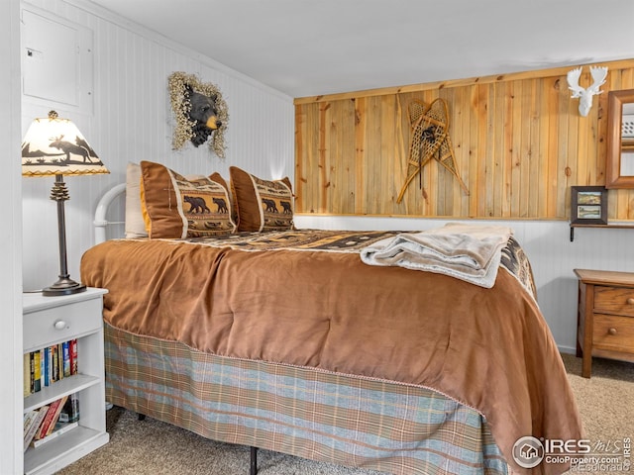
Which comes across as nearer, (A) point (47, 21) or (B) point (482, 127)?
(A) point (47, 21)

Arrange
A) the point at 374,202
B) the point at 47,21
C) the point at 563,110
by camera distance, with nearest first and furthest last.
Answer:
the point at 47,21 → the point at 563,110 → the point at 374,202

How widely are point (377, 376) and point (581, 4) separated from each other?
2338mm

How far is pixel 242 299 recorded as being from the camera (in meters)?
1.63

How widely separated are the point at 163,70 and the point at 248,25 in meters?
0.66

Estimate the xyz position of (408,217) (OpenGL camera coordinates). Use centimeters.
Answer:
(84, 19, -404)

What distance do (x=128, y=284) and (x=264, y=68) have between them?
2265 mm

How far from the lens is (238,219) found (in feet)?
9.30

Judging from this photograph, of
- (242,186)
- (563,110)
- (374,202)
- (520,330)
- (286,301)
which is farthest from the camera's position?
(374,202)

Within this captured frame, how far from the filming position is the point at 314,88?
411 cm

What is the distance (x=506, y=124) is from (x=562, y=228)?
0.96m

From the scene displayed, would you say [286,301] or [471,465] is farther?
[286,301]

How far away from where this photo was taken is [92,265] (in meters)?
2.06

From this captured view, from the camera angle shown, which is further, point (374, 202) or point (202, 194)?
point (374, 202)

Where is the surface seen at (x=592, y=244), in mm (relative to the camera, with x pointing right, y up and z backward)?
(2110, -57, -3350)

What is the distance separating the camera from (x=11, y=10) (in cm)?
116

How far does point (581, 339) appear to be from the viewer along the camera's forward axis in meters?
3.03

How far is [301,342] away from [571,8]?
2.39 m

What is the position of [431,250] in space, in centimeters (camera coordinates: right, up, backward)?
(36, -4, -139)

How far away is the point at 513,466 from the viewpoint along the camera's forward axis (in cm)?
120

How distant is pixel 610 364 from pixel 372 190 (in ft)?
7.63

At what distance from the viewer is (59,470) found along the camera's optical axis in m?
1.69

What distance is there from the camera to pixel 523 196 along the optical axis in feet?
11.8
